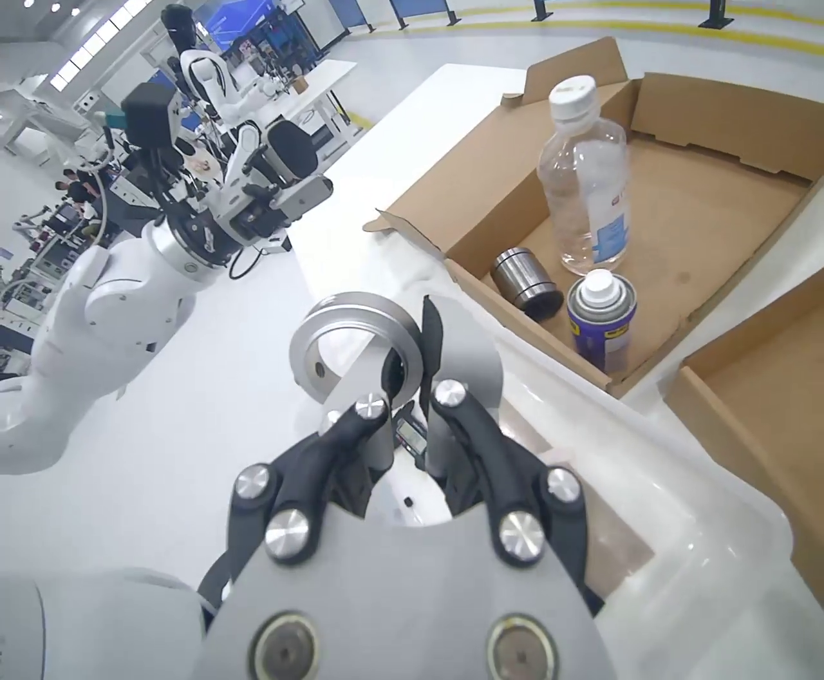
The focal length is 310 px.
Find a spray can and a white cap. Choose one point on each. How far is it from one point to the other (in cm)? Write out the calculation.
Spray can: at (602, 303), depth ≈ 20.2 cm
White cap: at (573, 95), depth ≈ 19.3 cm
Difference across the image ≈ 13.7 cm
Depth difference = 20.2 − 19.3 = 0.9 cm
Distance = √(difference across the image² + depth difference²) = √(13.7² + 0.9²) = 13.7 cm
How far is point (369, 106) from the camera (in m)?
3.208
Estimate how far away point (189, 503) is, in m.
1.587
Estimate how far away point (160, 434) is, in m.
2.036
